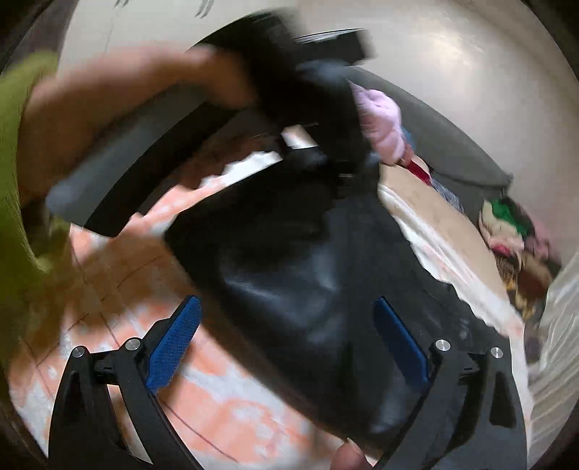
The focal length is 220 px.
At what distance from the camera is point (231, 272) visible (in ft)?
0.462

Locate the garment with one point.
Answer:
(318,274)

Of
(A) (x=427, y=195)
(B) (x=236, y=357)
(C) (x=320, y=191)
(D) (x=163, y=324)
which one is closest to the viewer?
(D) (x=163, y=324)

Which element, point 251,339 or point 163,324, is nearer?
point 163,324

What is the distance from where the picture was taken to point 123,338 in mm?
99

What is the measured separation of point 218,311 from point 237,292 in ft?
0.094

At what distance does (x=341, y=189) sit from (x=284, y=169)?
63 millimetres

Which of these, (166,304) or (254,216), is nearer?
(166,304)

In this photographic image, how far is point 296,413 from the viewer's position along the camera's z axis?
114mm

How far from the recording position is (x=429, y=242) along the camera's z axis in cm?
45.5

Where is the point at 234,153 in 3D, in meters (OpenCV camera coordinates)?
(-0.032, -0.050, 0.123)

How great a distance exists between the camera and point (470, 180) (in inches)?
54.41

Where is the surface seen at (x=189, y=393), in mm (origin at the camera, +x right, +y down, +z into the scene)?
(-59, 93, 98)

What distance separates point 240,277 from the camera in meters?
0.141

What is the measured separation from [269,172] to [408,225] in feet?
1.339

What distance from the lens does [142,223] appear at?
6.75 inches

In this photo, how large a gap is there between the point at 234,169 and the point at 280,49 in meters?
0.254

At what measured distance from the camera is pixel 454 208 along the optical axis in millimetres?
1328
